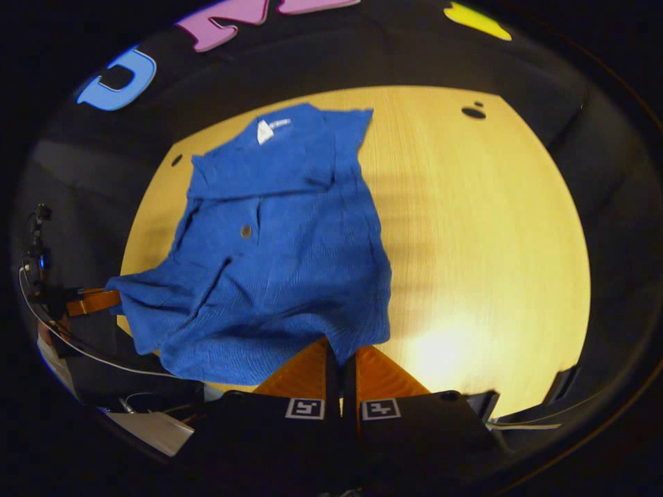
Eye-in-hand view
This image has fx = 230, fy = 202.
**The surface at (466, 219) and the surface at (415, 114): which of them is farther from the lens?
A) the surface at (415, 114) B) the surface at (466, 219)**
A) the surface at (415, 114)

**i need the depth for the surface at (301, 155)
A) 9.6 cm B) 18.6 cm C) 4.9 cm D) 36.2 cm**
D) 36.2 cm

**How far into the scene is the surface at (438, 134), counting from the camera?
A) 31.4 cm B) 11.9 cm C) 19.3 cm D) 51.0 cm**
A) 31.4 cm

